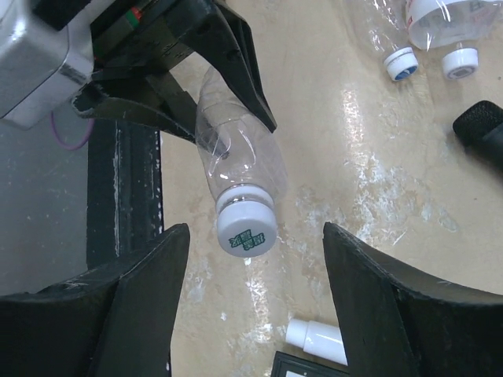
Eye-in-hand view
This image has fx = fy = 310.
Which side of the bottle located at (245,169) would I tap, left or right as seen in the image, to move it farther from the white cap located at (460,63)?
(A) right
(B) left
(A) right
If this scene were split into depth-ordered layers for compositing, would the layer for the bottle located at (245,169) sit above the layer for the white cap located at (460,63)?
(A) yes
(B) no
(A) yes
From the camera's view, can you rule out the white tube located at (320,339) being to the left of the white cap located at (460,63)?
(A) no
(B) yes
(A) no
If the gripper moved sideways into the white tube, which side of the gripper, right or left, would lead into the contact, as the camera sees it?
(A) right
(B) left
(A) right
Suppose you skip the bottle located at (245,169) except when it is farther from the camera than the white tube. Do you skip the bottle located at (245,169)?
(A) yes
(B) no
(A) yes
